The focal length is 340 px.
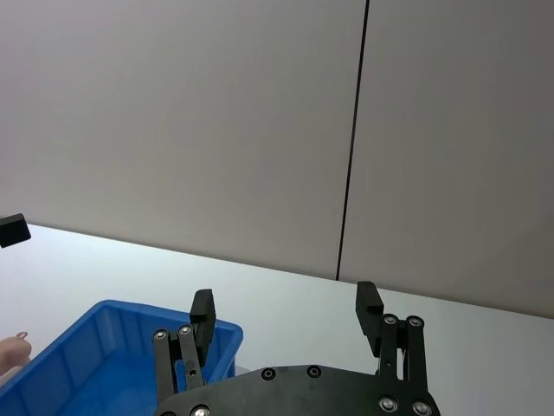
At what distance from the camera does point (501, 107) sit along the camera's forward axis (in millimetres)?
414

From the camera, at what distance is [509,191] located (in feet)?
1.466

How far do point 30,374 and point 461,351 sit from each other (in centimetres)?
48.2

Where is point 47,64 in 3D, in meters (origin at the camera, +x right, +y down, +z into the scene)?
(-0.400, -0.252, 0.592)

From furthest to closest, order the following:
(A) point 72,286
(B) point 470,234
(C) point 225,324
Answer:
(A) point 72,286, (B) point 470,234, (C) point 225,324

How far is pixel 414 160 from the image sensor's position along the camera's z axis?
1.543 ft

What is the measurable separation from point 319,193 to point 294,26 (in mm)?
238

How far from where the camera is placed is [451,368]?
407 millimetres

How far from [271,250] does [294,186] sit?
130 mm

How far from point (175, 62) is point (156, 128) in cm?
11.5

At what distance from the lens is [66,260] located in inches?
23.68

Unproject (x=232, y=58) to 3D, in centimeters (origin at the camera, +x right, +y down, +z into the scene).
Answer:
(-6.2, -21.8, 49.4)

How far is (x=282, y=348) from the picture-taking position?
17.22 inches

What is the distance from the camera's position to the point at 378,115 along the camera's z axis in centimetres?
46.2

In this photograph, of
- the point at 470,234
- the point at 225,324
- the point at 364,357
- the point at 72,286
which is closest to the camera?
the point at 225,324

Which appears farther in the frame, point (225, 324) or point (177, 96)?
point (177, 96)

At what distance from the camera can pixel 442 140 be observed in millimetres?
449

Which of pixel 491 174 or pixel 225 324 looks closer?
pixel 225 324

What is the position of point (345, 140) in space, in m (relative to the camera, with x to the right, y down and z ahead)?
(0.101, -0.097, 0.488)

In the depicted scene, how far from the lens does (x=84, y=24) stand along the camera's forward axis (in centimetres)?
54.3

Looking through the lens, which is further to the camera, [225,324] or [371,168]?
[371,168]

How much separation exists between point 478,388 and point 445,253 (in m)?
0.186

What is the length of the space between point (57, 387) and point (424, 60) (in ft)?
1.832
